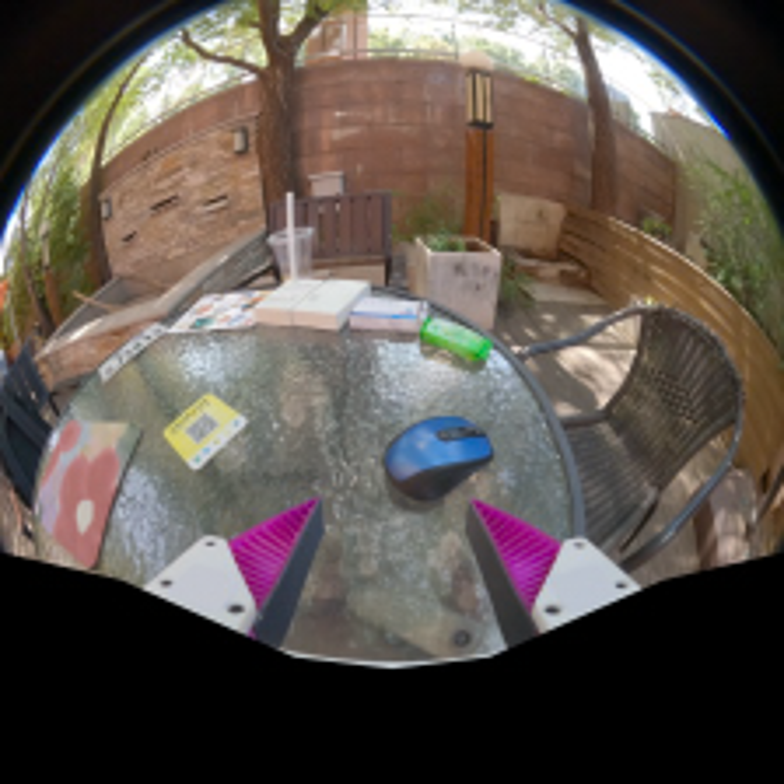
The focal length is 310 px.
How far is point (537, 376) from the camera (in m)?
1.536
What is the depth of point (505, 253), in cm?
270.3
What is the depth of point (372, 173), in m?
2.552
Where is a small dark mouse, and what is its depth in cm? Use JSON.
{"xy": [435, 456], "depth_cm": 22.1}
